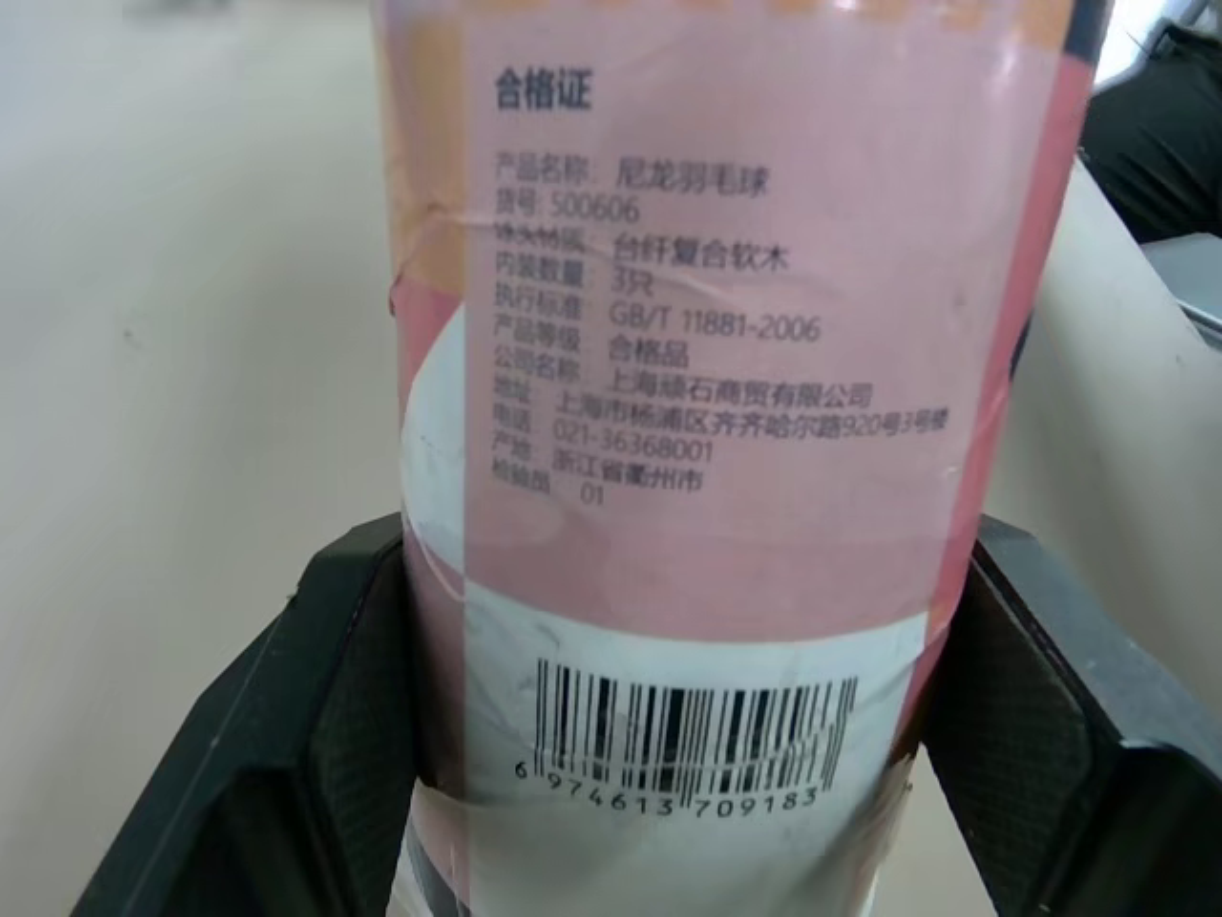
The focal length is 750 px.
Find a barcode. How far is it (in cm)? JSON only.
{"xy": [690, 744], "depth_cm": 6.0}
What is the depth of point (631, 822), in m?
0.06
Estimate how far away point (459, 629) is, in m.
0.06
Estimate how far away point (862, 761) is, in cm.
6.6
